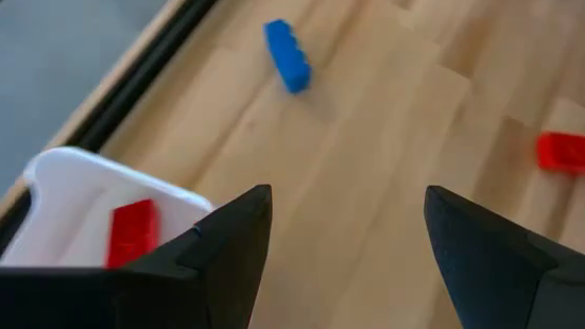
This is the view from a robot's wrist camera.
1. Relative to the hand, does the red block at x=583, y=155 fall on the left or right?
right
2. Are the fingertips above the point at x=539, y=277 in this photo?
yes
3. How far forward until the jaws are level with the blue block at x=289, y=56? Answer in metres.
0.228 metres
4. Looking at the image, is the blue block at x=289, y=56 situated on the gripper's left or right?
left
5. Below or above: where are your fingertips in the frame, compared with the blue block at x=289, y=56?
below
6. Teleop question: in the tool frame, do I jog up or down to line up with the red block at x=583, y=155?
down
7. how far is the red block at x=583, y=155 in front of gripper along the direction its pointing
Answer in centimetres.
19.3 centimetres
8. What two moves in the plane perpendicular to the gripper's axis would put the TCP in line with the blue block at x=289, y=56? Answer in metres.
0.042 metres left / 0.022 metres up
